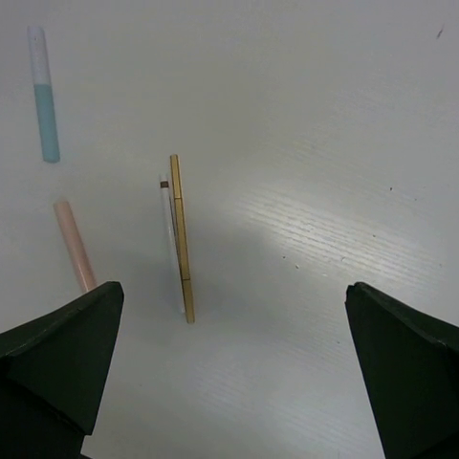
Drawing a vertical divider line midway between the tan-gold stick located at <179, 207> and the light blue makeup stick located at <40, 72>, which side of it is the tan-gold stick located at <179, 207> on, right or left?
(A) left
(B) right
Answer:
B
If the robot clears objects from left to right in the image, which does it pick first, the tan-gold stick located at <179, 207> or the light blue makeup stick located at <40, 72>?
(A) the tan-gold stick
(B) the light blue makeup stick
Answer:
B
